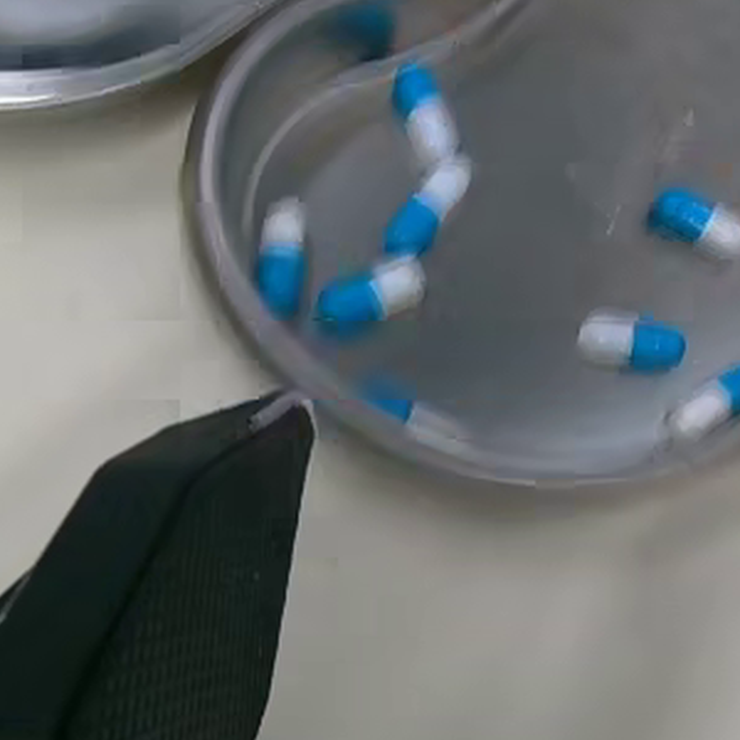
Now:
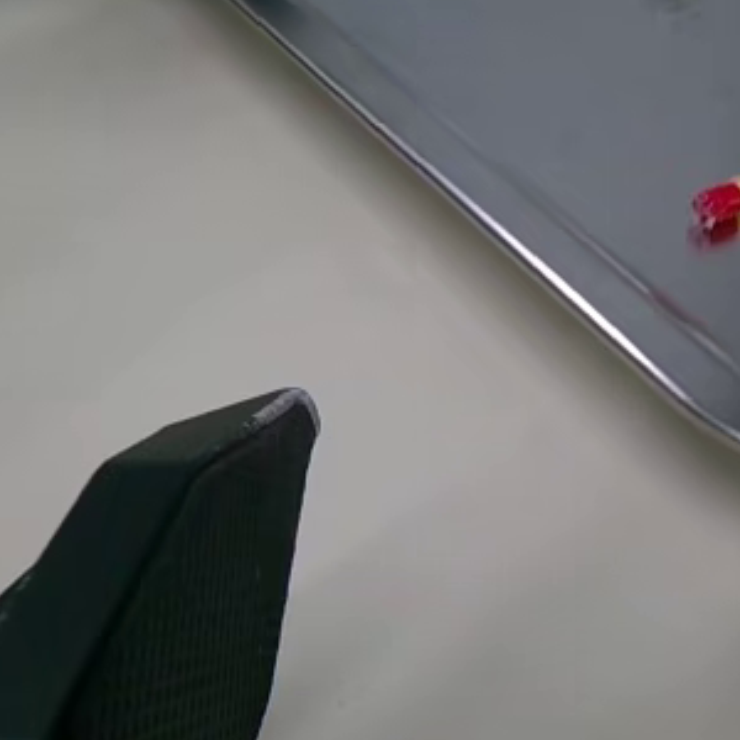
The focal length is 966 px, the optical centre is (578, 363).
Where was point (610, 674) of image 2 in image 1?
out of view
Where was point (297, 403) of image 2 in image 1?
on the gripper
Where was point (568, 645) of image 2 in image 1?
out of view
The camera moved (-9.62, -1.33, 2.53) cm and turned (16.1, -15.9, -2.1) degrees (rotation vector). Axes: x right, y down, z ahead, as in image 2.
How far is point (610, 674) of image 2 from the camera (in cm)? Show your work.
Same point in image 1: out of view, so can't triangulate
Depth by eye ~ 15.4 cm
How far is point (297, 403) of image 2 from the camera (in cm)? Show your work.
Same point in image 1: it moves with the camera, so can't triangulate
Depth by eye ~ 9.6 cm
